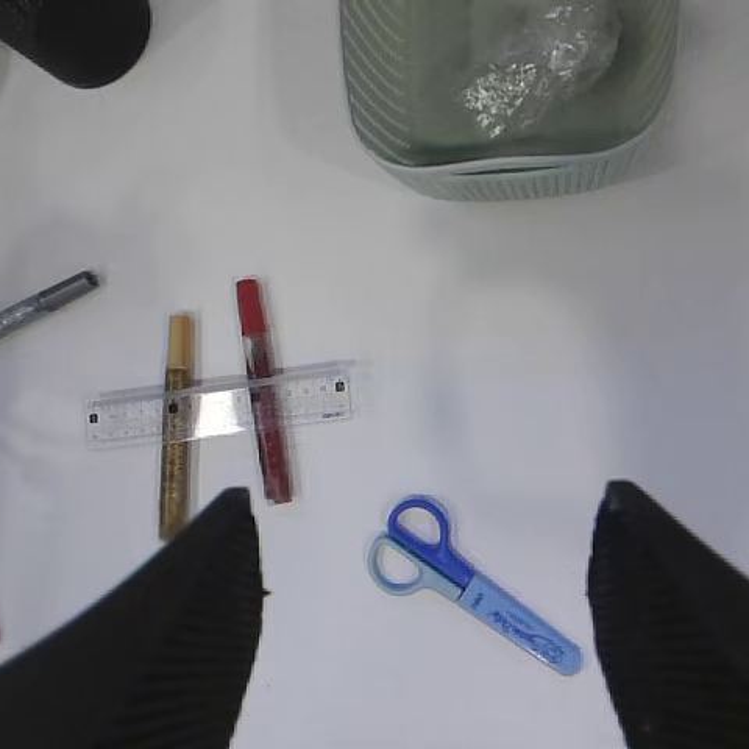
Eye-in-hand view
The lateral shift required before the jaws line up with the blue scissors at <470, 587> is 30 mm to the right.
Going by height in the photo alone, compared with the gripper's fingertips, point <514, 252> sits higher.
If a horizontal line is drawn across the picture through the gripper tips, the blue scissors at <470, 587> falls below it.
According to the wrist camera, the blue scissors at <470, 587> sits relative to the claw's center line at 209 mm down.
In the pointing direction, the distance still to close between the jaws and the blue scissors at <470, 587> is 214 mm.
